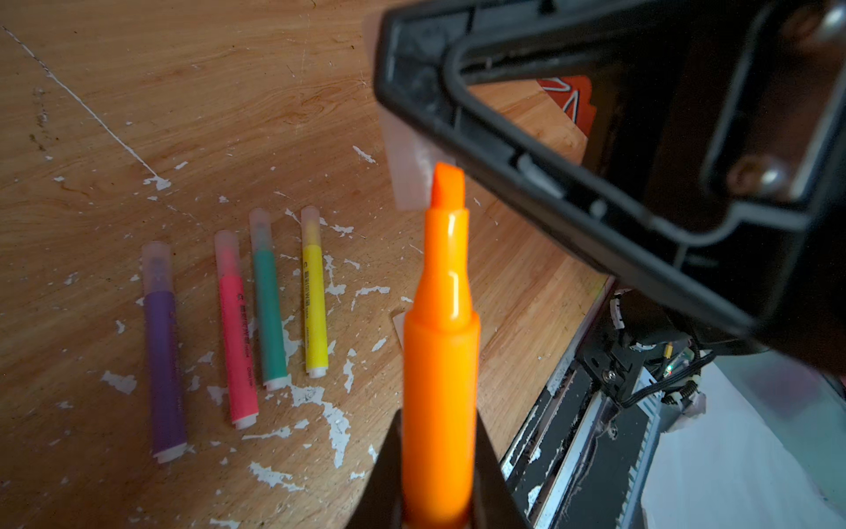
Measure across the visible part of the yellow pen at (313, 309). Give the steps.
True size ≈ 13.5 cm
Opposite edges: (309, 206), (317, 377)
Size in the image = √((317 − 309)² + (377 − 206)²) = 171 px
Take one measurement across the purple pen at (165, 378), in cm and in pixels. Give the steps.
True size ≈ 13.5 cm
Opposite edges: (157, 241), (170, 460)
Size in the image = √((170 − 157)² + (460 − 241)²) = 219 px
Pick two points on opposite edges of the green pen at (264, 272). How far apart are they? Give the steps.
True size ≈ 13.5 cm
Opposite edges: (258, 208), (276, 389)
Size in the image = √((276 − 258)² + (389 − 208)²) = 182 px
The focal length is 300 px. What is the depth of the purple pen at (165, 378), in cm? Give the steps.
Distance = focal length × true size / size in the image = 300 × 13.5 / 219 = 18.5 cm
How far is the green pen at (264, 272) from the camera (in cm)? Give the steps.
Distance = focal length × true size / size in the image = 300 × 13.5 / 182 = 22.3 cm
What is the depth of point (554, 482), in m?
0.267
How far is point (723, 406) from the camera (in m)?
0.378
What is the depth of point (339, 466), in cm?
21.1
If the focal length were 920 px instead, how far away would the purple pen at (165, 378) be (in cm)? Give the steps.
Distance = focal length × true size / size in the image = 920 × 13.5 / 219 = 56.7 cm
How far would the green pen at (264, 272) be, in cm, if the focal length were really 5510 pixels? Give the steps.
Distance = focal length × true size / size in the image = 5510 × 13.5 / 182 = 408.7 cm
